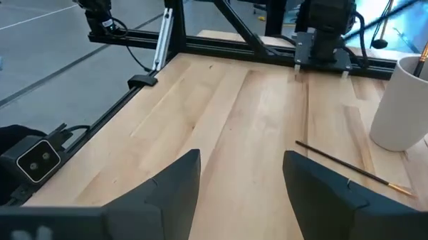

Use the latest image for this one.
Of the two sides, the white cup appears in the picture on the right.
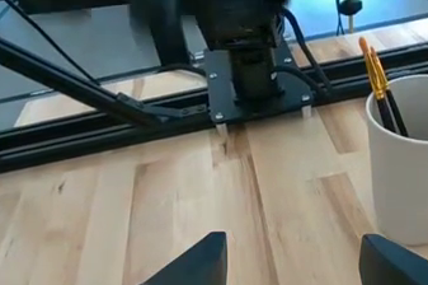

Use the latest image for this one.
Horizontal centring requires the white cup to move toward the left.
